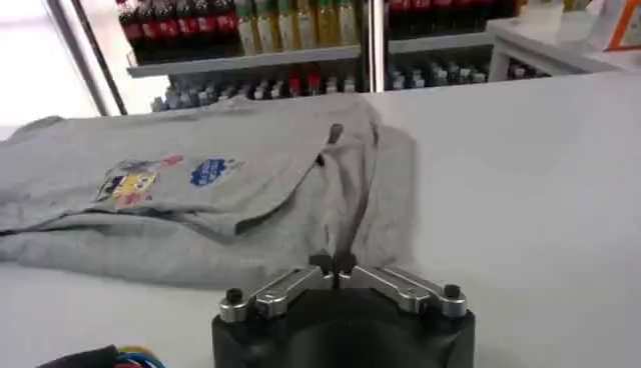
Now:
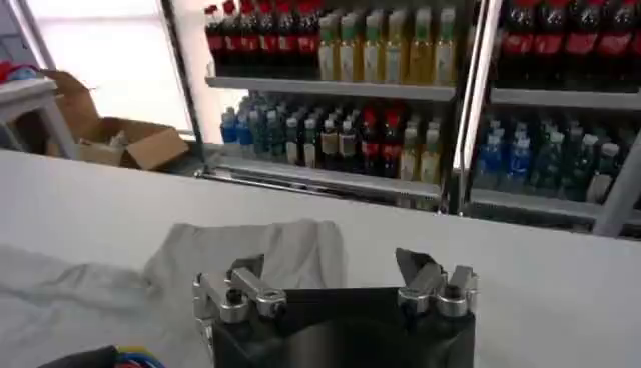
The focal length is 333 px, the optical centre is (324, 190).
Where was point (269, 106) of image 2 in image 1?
[197, 89]
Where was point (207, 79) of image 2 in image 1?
[129, 70]
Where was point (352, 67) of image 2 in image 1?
[270, 39]
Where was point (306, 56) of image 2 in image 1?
[227, 34]
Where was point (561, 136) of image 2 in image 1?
[445, 73]
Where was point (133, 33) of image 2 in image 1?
[16, 39]
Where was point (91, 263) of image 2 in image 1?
[132, 157]
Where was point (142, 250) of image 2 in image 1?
[168, 144]
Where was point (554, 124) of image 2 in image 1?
[438, 65]
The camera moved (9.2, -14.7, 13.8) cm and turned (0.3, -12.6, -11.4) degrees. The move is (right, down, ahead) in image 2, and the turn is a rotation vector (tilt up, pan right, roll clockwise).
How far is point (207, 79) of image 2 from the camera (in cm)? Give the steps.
Match in image 1: (129, 70)
Lens distortion: small
Corrected for the turn = (129, 70) rotated by (-0.3, 12.6, 11.4) degrees = (241, 56)
Parallax in x = 241 - 207 = 34 px
Pixels from centre = 241 - 324 = -83 px
Depth = (focal length × move right - pixels from centre × move ahead) / parallax = (333 × 9.2 - (-83) × 13.8) / 34 = (3063.6 - (-1145.4)) / 34 = 4209 / 34 = 123.8 cm
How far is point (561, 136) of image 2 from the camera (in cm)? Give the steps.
Match in image 1: (445, 73)
Lens distortion: small
Corrected for the turn = (445, 73) rotated by (-0.3, 12.6, 11.4) degrees = (560, 98)
Parallax in y = 98 - 136 = -38 px
Pixels from centre = 98 - 190 = -92 px
Depth = (focal length × move down - pixels from centre × move ahead) / parallax = (333 × (-14.7) - (-92) × 13.8) / (-38) = (-4895.1 - (-1269.6)) / (-38) = -3625.5 / (-38) = 95.4 cm
